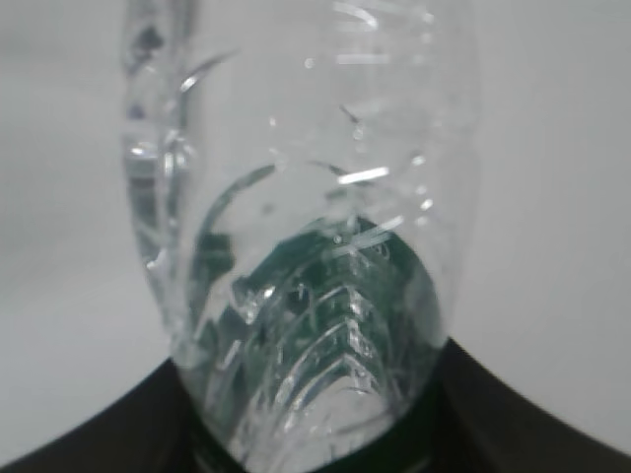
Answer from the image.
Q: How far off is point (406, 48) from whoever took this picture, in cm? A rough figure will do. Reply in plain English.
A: Along the camera's viewing axis, point (406, 48) is 35cm out.
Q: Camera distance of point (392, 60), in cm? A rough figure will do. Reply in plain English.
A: Point (392, 60) has a depth from the camera of 35cm.
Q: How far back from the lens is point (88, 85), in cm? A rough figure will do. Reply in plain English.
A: Point (88, 85) has a depth from the camera of 28cm.
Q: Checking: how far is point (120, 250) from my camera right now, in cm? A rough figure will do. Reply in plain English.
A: The camera is separated from point (120, 250) by 32cm.
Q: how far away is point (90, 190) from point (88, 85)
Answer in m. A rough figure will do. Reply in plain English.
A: The distance from point (88, 85) to point (90, 190) is 0.06m.
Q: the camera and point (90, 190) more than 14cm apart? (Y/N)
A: Y
